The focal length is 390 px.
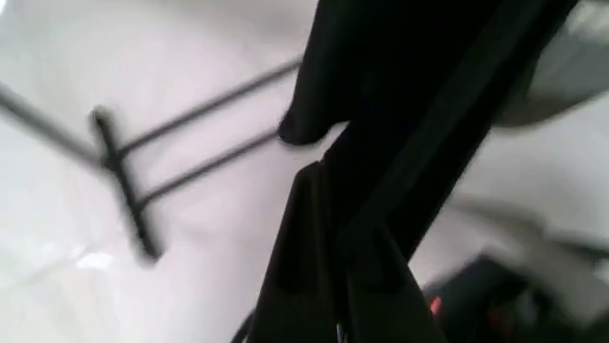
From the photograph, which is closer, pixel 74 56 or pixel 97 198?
pixel 97 198

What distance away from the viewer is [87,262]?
2.659ft

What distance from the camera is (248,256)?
0.806 meters

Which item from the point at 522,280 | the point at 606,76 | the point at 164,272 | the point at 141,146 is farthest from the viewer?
the point at 141,146

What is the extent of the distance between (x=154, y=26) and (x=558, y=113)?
0.987 metres

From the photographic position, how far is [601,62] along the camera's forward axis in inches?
25.41

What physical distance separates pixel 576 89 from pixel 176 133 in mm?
829

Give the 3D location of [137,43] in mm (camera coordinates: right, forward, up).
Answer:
(-443, 1015, 340)

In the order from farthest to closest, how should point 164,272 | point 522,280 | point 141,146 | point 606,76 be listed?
1. point 141,146
2. point 164,272
3. point 606,76
4. point 522,280

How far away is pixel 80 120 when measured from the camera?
941 mm

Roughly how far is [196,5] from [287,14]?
0.834 ft

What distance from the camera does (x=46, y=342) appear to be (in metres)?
0.755

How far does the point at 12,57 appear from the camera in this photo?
3.302ft

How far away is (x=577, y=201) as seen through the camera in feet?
2.728

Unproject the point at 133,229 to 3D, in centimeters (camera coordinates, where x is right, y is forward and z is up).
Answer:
(-36.9, 81.8, -12.6)

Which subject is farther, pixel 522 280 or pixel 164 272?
pixel 164 272

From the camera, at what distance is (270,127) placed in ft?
2.996

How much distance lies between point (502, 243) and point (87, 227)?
0.817 meters

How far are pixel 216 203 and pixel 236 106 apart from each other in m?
0.247

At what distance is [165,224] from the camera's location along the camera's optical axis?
0.835 m

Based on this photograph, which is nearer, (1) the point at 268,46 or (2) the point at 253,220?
(2) the point at 253,220

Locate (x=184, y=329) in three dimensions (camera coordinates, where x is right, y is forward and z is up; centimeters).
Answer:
(-24.1, 75.9, -31.8)

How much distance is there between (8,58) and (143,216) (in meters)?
0.614
